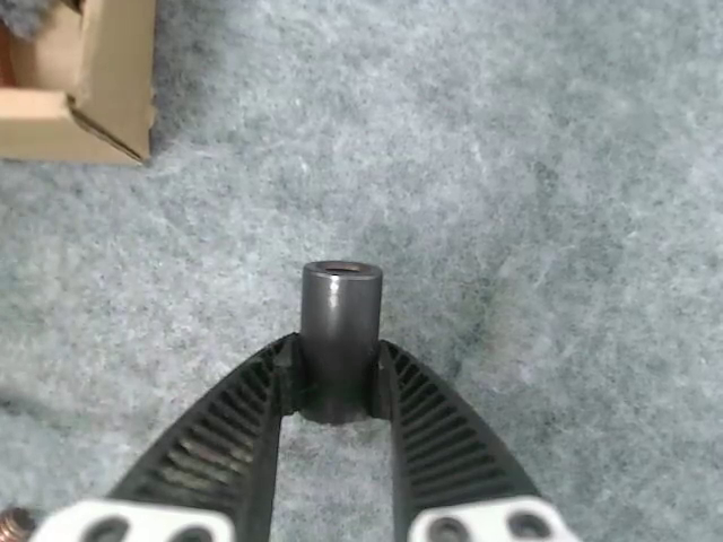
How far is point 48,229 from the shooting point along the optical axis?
138 millimetres

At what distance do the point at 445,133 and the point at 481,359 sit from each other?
0.064 m

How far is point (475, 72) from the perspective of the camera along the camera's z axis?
0.477 ft

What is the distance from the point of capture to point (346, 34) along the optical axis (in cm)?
14.5

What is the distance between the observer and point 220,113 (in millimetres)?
142

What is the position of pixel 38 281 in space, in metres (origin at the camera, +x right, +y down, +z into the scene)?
(-0.090, 0.003, 0.137)

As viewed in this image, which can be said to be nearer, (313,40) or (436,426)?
(436,426)

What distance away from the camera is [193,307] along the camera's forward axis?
13.9 centimetres

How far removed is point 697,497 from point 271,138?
15.5 centimetres

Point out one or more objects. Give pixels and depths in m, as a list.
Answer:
- smooth black tube sleeve (340, 317): 0.113 m

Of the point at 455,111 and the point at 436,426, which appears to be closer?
the point at 436,426

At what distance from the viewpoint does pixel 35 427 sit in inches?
5.31

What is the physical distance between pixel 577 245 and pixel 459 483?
0.087 m

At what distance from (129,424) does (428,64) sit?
0.421ft

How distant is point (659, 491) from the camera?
5.51 inches

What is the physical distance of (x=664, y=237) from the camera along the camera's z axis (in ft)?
0.474

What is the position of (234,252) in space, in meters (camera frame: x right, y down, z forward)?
(-0.038, -0.005, 0.140)
